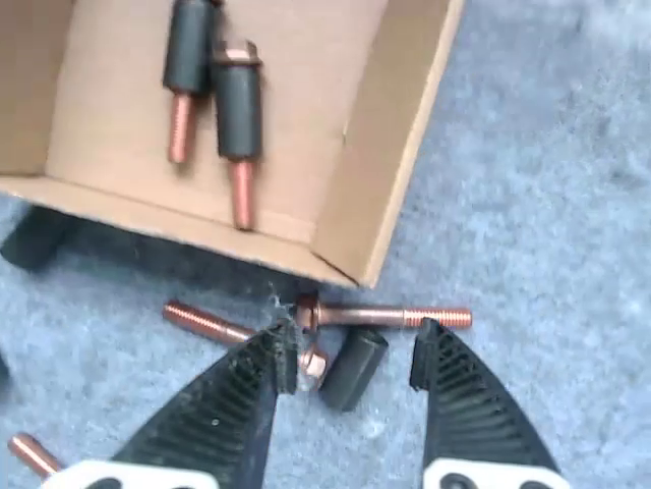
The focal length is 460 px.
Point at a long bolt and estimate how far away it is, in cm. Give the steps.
Pixel: (312, 313)
Edge pixels: (297, 312), (470, 312)
Size in pixels = 470 - 297 = 173 px
True size ≈ 7.3 cm
Depth = focal length · true size / size in pixels = 460 · 7.3 / 173 = 19.4 cm
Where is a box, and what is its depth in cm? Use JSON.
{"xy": [353, 68], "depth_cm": 18.6}
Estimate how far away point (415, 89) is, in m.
0.142
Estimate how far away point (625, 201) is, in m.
0.190
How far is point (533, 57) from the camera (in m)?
0.185
